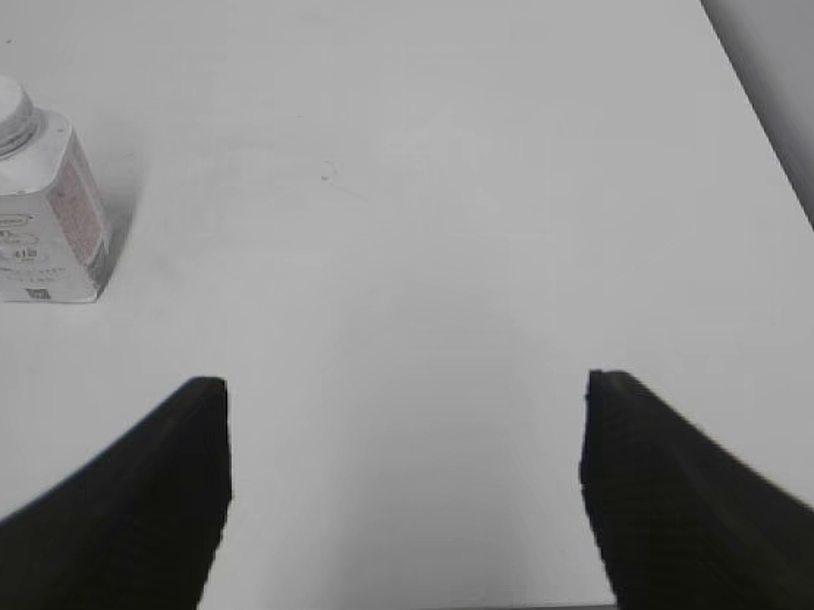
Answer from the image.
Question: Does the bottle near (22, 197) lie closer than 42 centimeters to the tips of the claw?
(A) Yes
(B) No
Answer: (A)

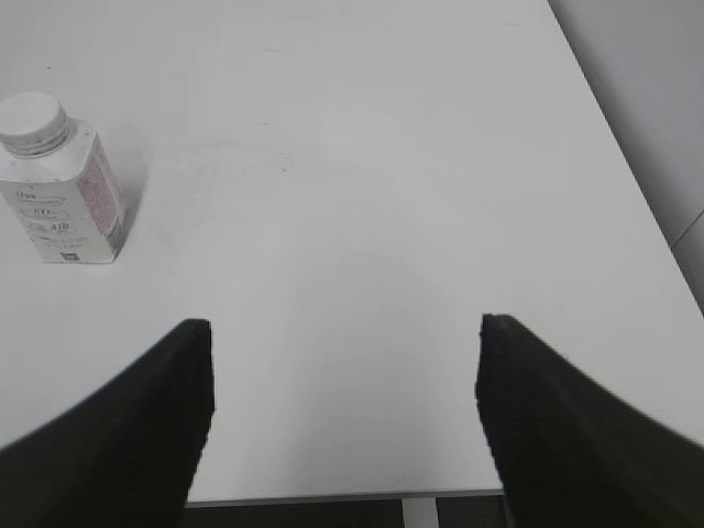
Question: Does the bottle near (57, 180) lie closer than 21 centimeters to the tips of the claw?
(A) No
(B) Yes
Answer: (A)

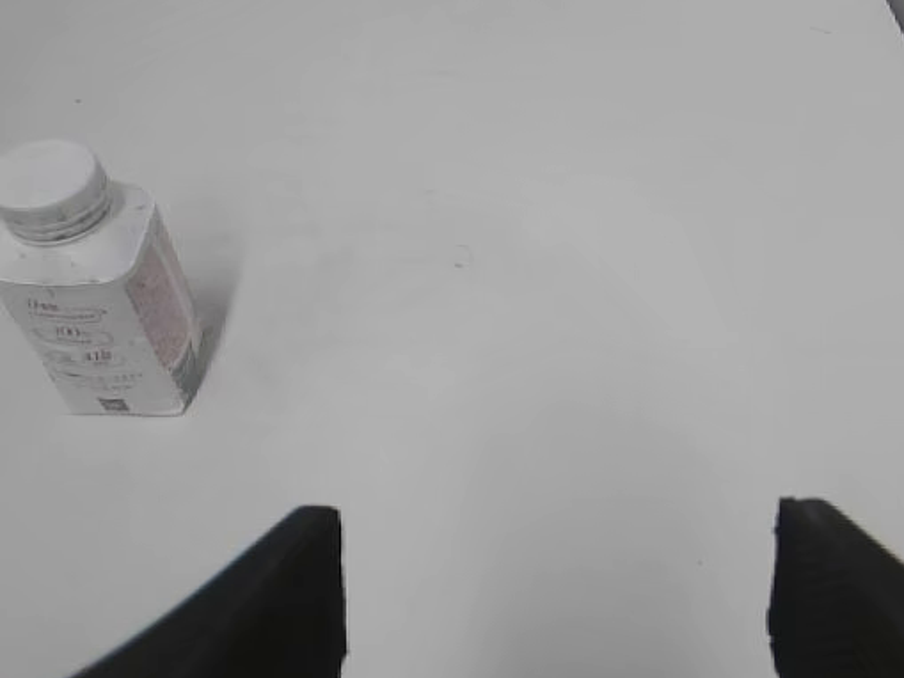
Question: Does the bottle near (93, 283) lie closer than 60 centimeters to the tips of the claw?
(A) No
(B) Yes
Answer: (B)

